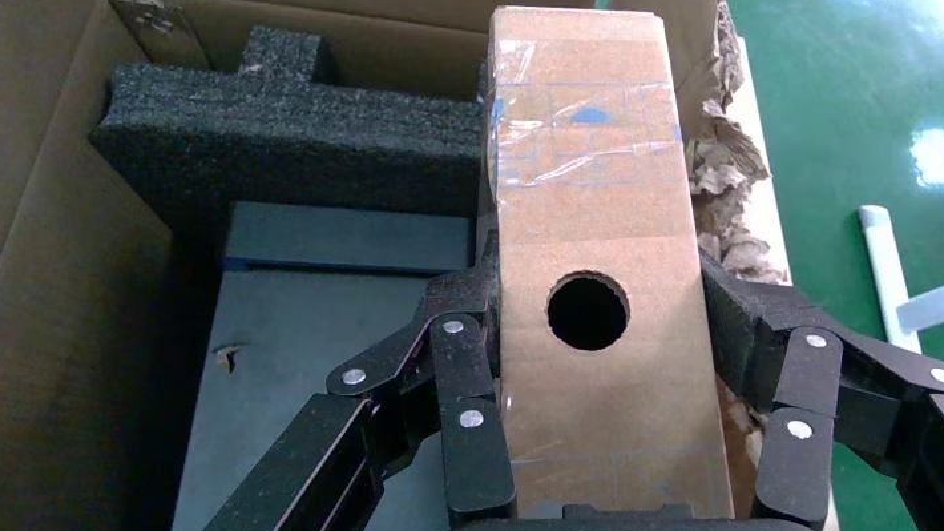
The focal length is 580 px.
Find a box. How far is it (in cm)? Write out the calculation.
Position in the image: (609, 394)
Opposite edges: (500, 276), (695, 252)
Apparent span = √((695 − 500)² + (276 − 252)²) = 196 px
True span ≈ 4.9 cm
Distance = focal length × true span ÷ apparent span = 580 × 4.9 ÷ 196 = 14.5 cm
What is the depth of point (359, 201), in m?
0.386
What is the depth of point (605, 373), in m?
0.134
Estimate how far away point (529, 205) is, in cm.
14.5
